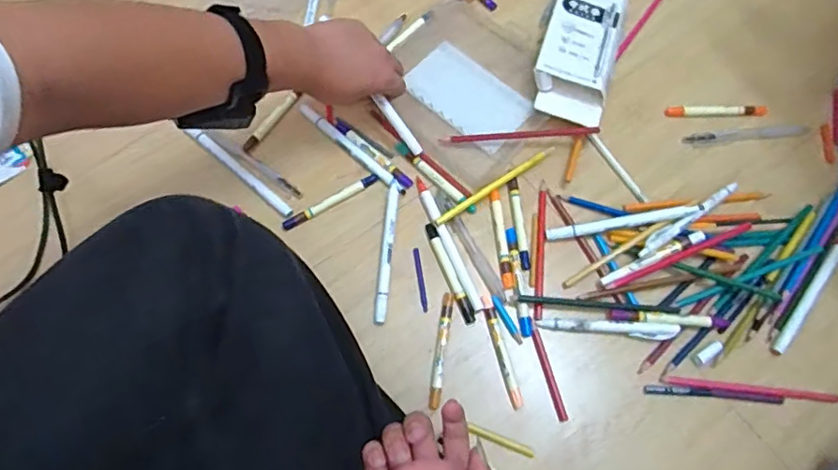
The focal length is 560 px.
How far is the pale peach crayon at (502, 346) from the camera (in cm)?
53.2
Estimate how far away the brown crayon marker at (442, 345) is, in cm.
53.3
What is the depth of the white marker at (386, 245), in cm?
56.3
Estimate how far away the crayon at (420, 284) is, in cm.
55.9
